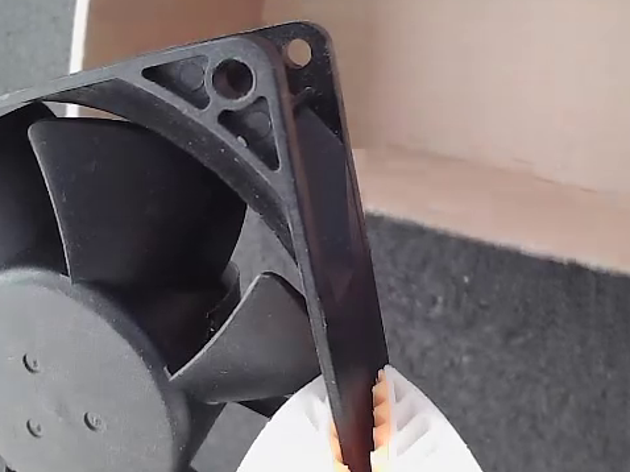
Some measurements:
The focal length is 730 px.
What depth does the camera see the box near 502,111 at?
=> 22.6 centimetres
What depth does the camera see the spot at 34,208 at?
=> 13.3 centimetres
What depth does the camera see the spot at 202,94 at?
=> 10.9 centimetres
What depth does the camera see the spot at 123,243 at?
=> 13.1 centimetres
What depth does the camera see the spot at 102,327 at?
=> 12.6 centimetres
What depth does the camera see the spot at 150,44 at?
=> 21.6 centimetres
